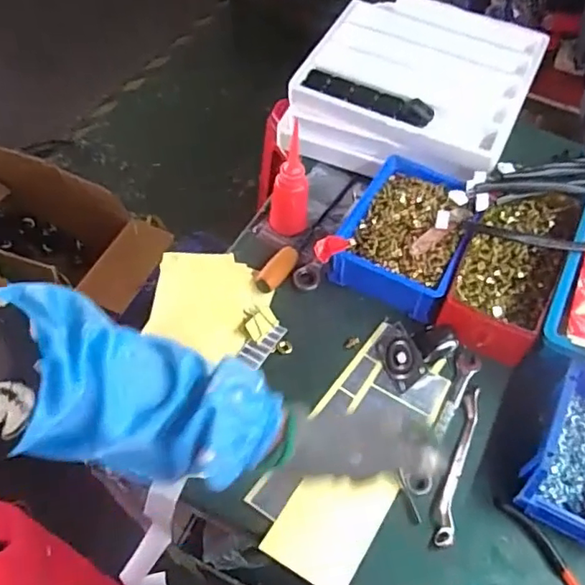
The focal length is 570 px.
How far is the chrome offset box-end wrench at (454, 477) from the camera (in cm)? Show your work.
Edges: (470, 387), (438, 550)
Real size across the line of sight ≈ 17.7 cm
Apparent size = √((470 − 438)² + (550 − 387)²) = 166 px
Depth = focal length × real size ÷ apparent size = 570 × 17.7 ÷ 166 = 60.8 cm
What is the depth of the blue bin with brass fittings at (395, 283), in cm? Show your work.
Edges: (437, 172), (377, 301)
Real size across the line of sight ≈ 18.5 cm
Apparent size = √((437 − 377)² + (301 − 172)²) = 142 px
Depth = focal length × real size ÷ apparent size = 570 × 18.5 ÷ 142 = 74.3 cm
